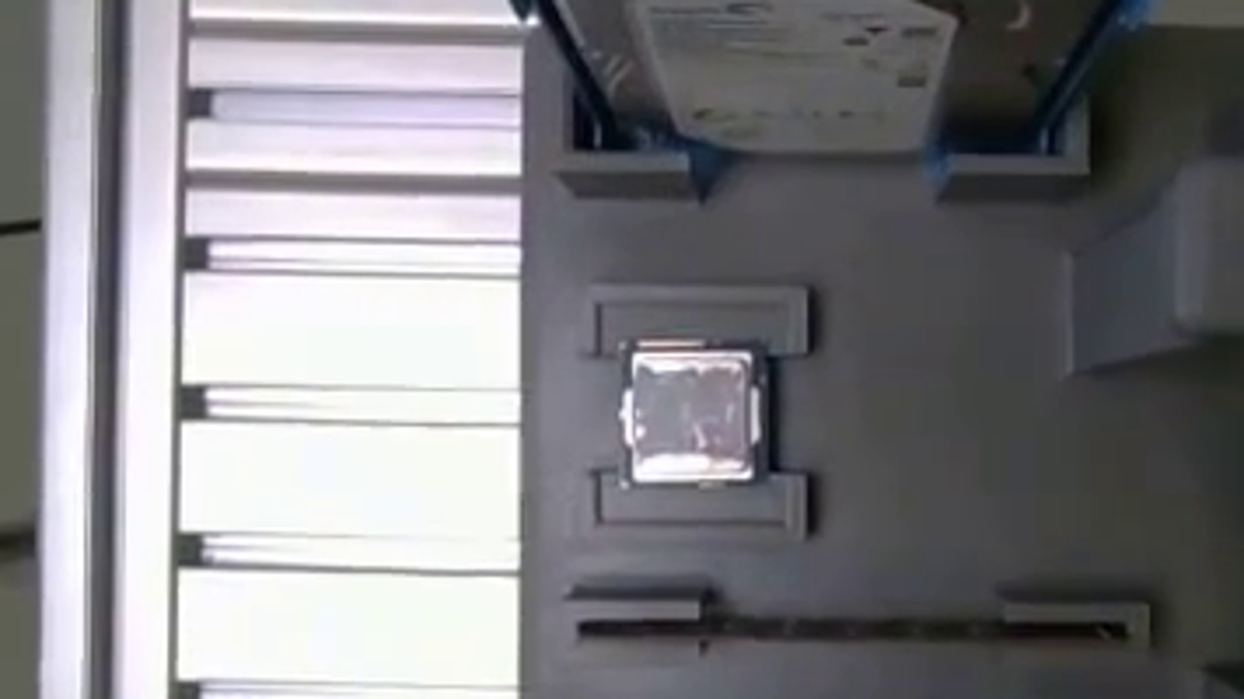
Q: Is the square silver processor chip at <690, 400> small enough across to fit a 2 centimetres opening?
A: no
